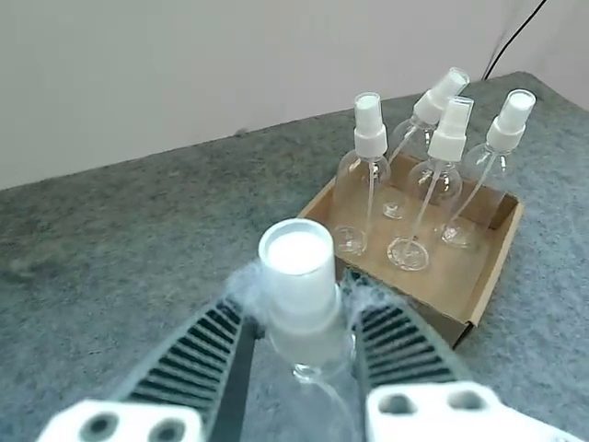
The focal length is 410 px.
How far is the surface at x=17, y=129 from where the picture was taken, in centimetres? Close to 37.0 centimeters.
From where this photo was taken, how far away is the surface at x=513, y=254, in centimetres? Its depth is about 37.7 centimeters.
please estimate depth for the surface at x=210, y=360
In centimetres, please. Roughly 9.7 centimeters from the viewpoint.
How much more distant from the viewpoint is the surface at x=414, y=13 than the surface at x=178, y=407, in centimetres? The surface at x=414, y=13 is farther by 40.8 centimeters.
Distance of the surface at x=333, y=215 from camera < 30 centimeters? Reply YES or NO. NO
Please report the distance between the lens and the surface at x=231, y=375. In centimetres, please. That's 9.4 centimeters.
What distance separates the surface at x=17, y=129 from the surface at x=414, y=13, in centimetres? About 43.7 centimeters.
